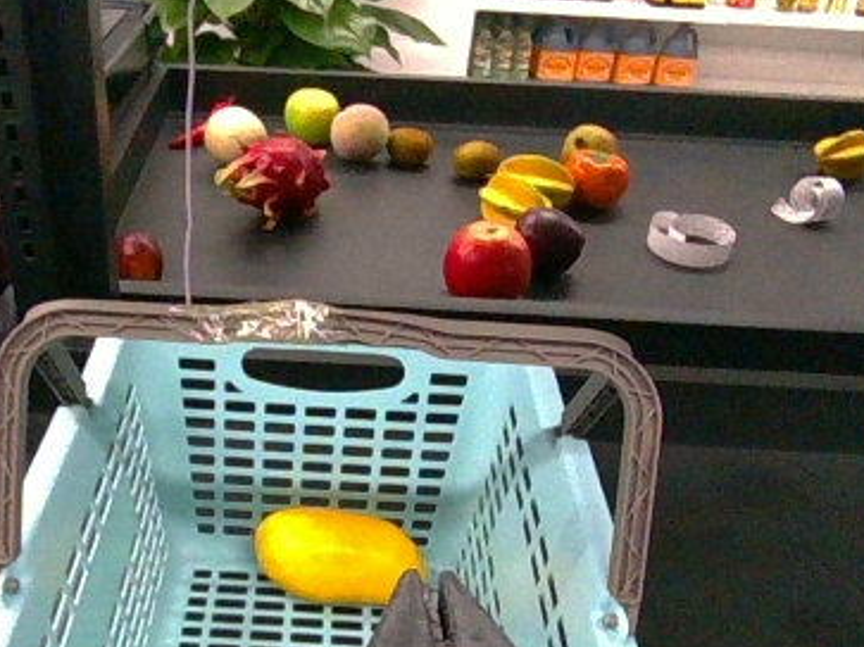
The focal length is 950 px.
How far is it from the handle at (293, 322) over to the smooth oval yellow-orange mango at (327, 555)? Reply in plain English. 11.5 in
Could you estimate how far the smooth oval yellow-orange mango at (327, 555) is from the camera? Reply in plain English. The camera is 26.0 in from the smooth oval yellow-orange mango at (327, 555).
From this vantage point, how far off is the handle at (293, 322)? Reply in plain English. 15.8 in from the camera.
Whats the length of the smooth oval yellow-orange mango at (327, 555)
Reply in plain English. It's 4.5 in long.
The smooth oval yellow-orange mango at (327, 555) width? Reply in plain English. 2.6 in, roughly.
